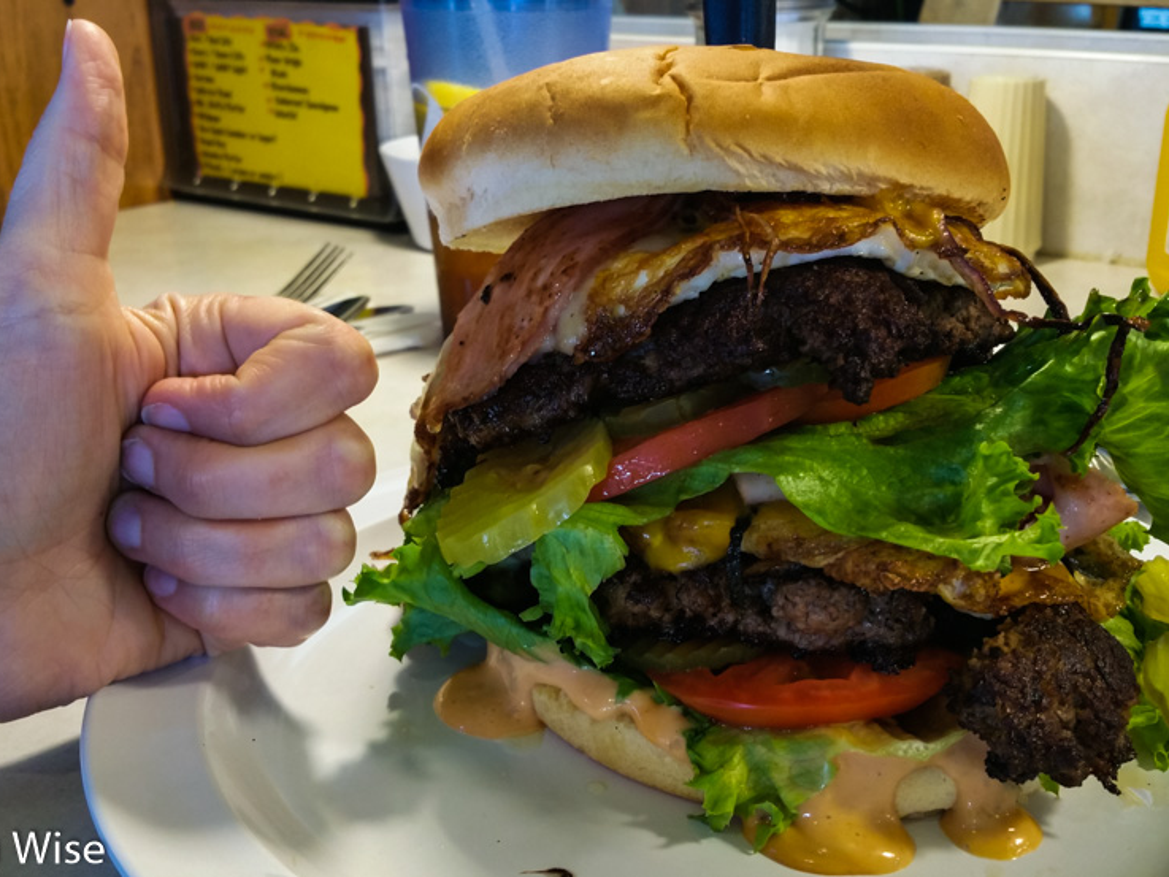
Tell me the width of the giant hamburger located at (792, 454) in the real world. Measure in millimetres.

I'd put it at 159 millimetres.

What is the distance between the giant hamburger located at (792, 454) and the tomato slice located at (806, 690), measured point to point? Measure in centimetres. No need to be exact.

My estimate is 5 centimetres.

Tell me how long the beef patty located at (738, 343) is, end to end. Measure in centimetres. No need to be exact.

Maybe 11 centimetres.

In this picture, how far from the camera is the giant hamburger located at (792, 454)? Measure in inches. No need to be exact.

Looks like 13 inches.

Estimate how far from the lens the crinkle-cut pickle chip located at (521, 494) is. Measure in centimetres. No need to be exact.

Somewhere near 35 centimetres.

